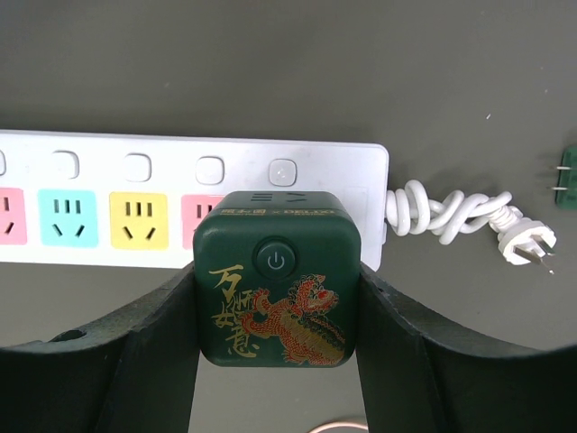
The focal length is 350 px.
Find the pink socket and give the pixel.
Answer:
(200, 211)

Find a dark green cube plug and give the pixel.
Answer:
(279,288)

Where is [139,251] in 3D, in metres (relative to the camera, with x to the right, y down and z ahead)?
(-0.088, 0.019, 0.208)

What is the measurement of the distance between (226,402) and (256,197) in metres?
0.186

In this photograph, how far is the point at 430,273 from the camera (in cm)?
24.6

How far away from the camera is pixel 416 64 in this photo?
222mm

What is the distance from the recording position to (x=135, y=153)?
200 millimetres

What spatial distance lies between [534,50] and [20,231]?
335 mm

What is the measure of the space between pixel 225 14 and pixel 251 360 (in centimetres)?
19.9

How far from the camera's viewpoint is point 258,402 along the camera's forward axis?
0.261 m

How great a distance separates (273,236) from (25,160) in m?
0.173

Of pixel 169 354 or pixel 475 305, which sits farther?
pixel 475 305

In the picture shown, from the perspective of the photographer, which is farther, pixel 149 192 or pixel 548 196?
pixel 548 196

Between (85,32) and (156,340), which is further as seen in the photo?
(85,32)

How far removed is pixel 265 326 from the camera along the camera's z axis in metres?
0.121

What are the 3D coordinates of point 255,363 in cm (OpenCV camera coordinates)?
(-1.2, 5.2, 12.7)

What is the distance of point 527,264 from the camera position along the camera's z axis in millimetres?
246

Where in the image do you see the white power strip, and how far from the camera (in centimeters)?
(180, 153), 20.1 centimeters

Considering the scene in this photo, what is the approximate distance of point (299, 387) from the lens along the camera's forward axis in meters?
0.259

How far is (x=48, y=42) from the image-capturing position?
216mm
